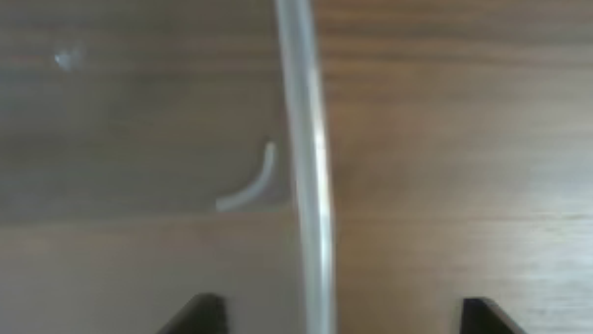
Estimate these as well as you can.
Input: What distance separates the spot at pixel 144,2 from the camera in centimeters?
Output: 24.1
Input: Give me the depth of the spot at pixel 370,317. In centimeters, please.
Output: 30.9
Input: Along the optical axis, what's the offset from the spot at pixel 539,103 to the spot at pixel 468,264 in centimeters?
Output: 3.9
